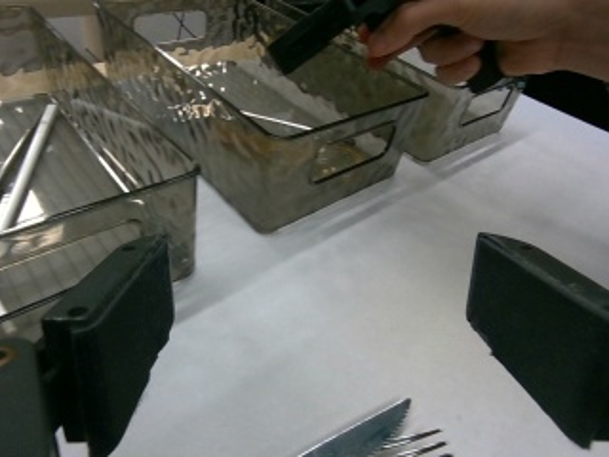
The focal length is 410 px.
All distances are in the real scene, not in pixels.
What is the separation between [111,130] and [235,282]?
13.7 centimetres

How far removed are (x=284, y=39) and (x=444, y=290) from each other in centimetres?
19.7

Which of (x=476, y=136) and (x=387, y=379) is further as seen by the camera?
(x=476, y=136)

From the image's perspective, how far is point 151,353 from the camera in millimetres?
84

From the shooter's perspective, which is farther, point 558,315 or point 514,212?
point 514,212

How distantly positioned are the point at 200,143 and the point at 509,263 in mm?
250

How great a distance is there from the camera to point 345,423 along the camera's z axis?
0.199 meters

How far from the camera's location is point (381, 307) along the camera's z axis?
0.254 metres

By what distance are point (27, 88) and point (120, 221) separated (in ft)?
0.864

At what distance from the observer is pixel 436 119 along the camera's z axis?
357 millimetres

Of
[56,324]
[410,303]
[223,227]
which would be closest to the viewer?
[56,324]

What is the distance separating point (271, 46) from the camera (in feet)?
0.922

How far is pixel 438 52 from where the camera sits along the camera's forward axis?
27.3cm

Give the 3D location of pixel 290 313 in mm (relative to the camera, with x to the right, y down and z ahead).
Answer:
(-9, 49, 240)

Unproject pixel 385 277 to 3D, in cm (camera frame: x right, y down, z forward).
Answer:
(5.3, 3.2, 27.4)

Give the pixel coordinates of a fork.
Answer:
(425, 446)

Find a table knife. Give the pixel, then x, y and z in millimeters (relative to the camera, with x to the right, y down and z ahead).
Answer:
(356, 438), at (24, 97, 190)

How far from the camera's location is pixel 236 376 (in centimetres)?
20.6

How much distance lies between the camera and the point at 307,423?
0.195 metres
